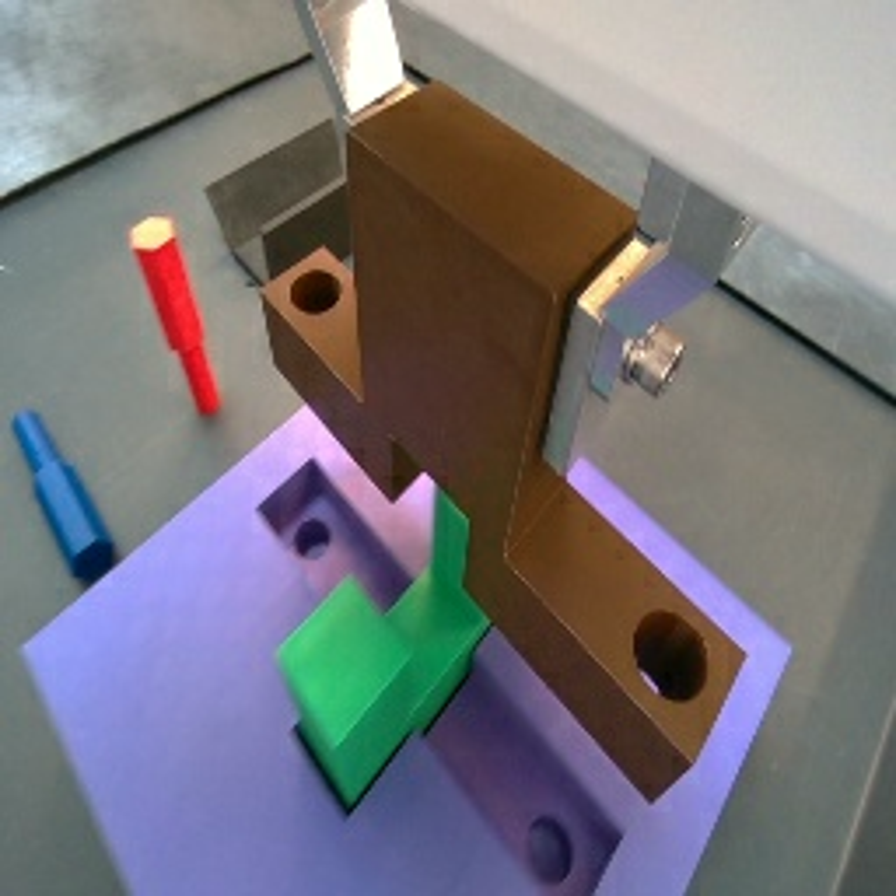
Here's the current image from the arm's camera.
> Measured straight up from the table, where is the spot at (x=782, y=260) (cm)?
Roughly 2.7 cm
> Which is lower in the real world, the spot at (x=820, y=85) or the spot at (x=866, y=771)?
The spot at (x=866, y=771)
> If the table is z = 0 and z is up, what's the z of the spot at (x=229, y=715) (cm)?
Roughly 5.4 cm
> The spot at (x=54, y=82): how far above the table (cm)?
Roughly 4.3 cm
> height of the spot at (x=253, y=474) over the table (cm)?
Roughly 5.4 cm
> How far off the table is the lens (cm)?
Roughly 27.1 cm
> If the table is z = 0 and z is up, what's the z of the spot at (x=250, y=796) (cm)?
Roughly 5.4 cm
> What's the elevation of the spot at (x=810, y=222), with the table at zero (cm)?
Roughly 23.7 cm
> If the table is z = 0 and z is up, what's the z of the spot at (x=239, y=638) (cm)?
Roughly 5.4 cm
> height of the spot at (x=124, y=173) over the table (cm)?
Roughly 0.0 cm
